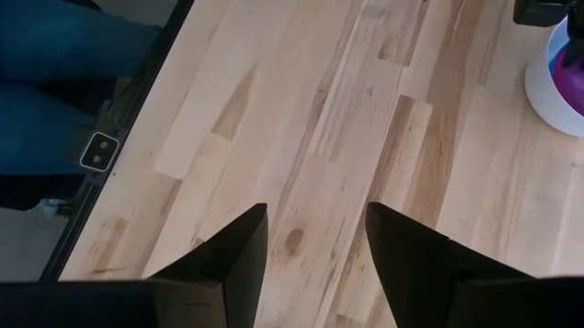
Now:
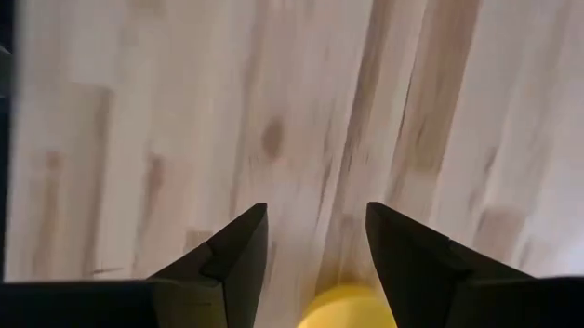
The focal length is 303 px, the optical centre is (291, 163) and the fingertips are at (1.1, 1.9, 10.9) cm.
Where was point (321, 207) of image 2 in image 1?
[322, 300]
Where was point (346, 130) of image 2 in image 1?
[350, 244]
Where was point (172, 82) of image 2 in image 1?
[228, 185]
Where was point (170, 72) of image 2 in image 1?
[228, 178]
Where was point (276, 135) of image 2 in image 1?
[297, 238]
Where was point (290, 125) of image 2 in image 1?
[309, 232]
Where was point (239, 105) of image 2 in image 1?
[274, 210]
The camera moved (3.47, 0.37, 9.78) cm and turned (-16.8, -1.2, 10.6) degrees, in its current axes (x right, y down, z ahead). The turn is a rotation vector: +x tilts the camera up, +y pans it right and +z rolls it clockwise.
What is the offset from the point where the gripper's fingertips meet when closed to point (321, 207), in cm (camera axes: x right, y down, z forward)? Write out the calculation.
Same point in image 1: (322, 300)
Lens distortion: small
Corrected for the turn = (322, 300) rotated by (16.8, 1.2, -10.6) degrees = (341, 196)
Shift in x = 341 - 321 = 20 px
Pixels from centre = 341 - 291 = 50 px
Depth = (focal length · move right - pixels from centre · move ahead) / shift = (303 · 3.47 - 50 · 9.78) / 20 = (1051.41 - 489) / 20 = 562.41 / 20 = 28.1 cm
Right of the camera = (x - centre x) · depth / focal length = (321 - 291) · 28.1 / 303 = 2.8 cm
Down from the camera = (y - centre y) · depth / focal length = (207 - 163) · 28.1 / 303 = 4.1 cm
Offset = (right, down, depth) - fingertips = (2.8, 4.1, 28.1) - (1.1, 1.9, 10.9) = (1.7, 2.2, 17.2) cm
If I closed now, would that point be between the fingertips? no
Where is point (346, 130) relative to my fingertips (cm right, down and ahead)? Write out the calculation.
Same point in image 1: (350, 244)
Lens distortion: small, but the point shifts too little to triangulate reliably
Depth by eye ≈ 26.9 cm
Right of the camera = (x - centre x) · depth / focal length = (346 - 291) · 26.9 / 303 = 4.9 cm
Down from the camera = (y - centre y) · depth / focal length = (130 - 163) · 26.9 / 303 = -2.9 cm
Offset = (right, down, depth) - fingertips = (4.9, -2.9, 26.9) - (1.1, 1.9, 10.9) = (3.8, -4.8, 16.0) cm
If I closed now, would that point be between the fingertips? no
